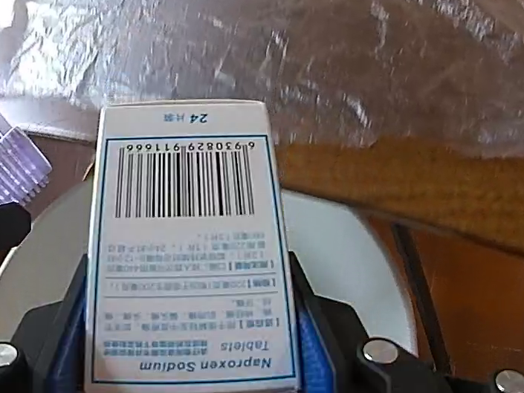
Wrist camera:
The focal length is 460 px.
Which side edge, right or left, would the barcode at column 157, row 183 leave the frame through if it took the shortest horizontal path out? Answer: left
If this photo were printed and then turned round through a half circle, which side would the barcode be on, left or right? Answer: right
